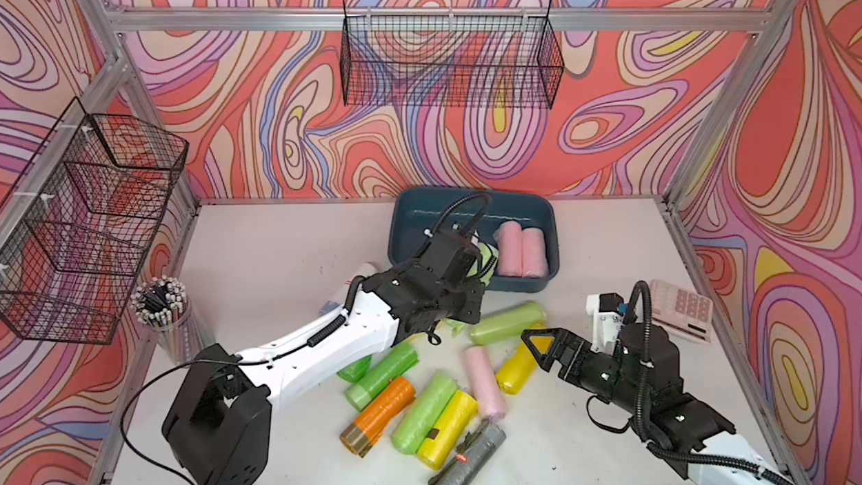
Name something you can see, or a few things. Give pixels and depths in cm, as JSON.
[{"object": "pink roll", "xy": [534, 260], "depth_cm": 106.6}, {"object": "thin pink trash bag roll", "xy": [481, 370], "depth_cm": 90.5}, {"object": "grey trash bag roll", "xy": [457, 477], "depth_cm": 79.7}, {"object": "yellow roll", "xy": [436, 452], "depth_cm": 82.2}, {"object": "green roll beside yellow", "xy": [433, 399], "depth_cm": 86.8}, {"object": "clear cup of pencils", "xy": [163, 302], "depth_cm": 87.1}]
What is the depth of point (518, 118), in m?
1.10
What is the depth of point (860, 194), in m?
0.75
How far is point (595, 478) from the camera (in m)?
0.82
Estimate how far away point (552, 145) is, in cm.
115.5
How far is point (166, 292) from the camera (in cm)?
84.0
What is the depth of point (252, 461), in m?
0.47
